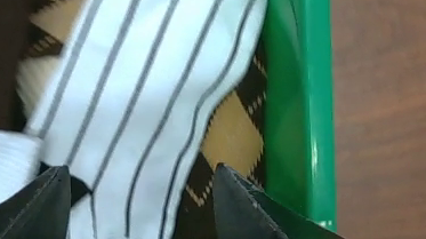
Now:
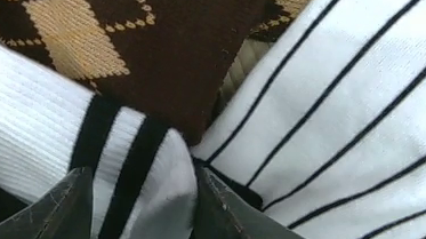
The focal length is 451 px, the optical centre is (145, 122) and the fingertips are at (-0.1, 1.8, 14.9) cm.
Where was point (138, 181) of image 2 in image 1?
out of view
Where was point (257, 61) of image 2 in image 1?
[46, 75]
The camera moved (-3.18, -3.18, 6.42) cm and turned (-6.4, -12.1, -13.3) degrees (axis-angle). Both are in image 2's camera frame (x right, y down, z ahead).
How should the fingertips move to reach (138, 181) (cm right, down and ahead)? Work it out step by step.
In image 1: out of view, so can't triangulate
Estimated depth ≈ 15.4 cm
Right of the camera = (x − centre x) × depth / focal length = (138 − 145) × 15.4 / 451 = -0.2 cm
Down from the camera = (y − centre y) × depth / focal length = (181 − 122) × 15.4 / 451 = 2.0 cm
Offset = (right, down, depth) − fingertips = (-0.2, 2.0, 15.4) − (-0.1, 1.8, 14.9) = (-0.1, 0.2, 0.5) cm
If I closed now, would that point be between the fingertips? yes
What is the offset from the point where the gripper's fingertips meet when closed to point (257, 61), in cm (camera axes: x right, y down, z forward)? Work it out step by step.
In image 1: (46, 75)
Lens distortion: small
With the camera's turn undone = (46, 75) rotated by (6.4, 12.1, 13.3) degrees = (160, 14)
Disparity in x = 160 − 257 = -97 px
Pixels from centre = 160 − 145 = 15 px
Depth = (focal length × move right − pixels from centre × move ahead) / disparity = (451 × (-3.18) − 15 × 6.42) / (-97) = (-1434.18 − 96.3) / (-97) = -1530.48 / (-97) = 15.8 cm
Right of the camera = (x − centre x) × depth / focal length = (257 − 145) × 15.8 / 451 = 3.9 cm
Down from the camera = (y − centre y) × depth / focal length = (61 − 122) × 15.8 / 451 = -2.1 cm
Offset = (right, down, depth) − fingertips = (3.9, -2.1, 15.8) − (-0.1, 1.8, 14.9) = (4.0, -3.9, 0.9) cm
If I closed now, would that point be between the fingertips? no
